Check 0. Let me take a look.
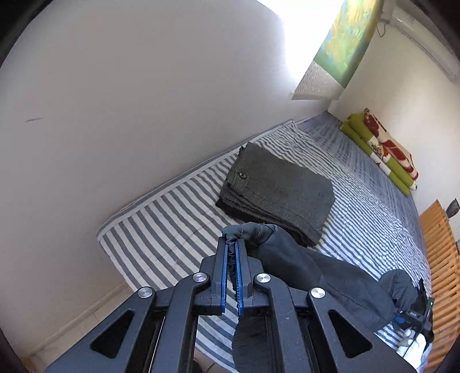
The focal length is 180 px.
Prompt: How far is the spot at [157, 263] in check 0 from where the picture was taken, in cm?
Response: 28.9

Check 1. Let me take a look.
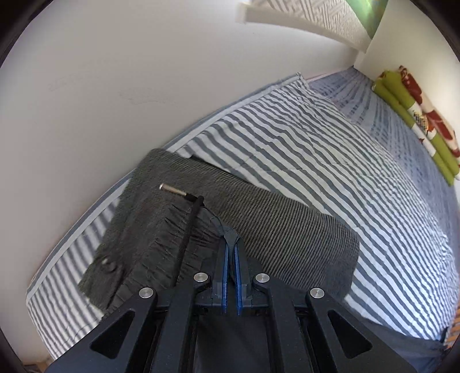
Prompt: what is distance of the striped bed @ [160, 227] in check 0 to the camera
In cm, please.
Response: 33.7

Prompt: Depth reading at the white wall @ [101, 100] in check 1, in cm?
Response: 14.7

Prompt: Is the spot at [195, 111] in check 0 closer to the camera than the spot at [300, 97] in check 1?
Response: yes

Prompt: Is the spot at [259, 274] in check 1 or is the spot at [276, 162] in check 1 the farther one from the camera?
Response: spot at [276, 162] in check 1

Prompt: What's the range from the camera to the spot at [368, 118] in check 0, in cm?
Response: 105.6

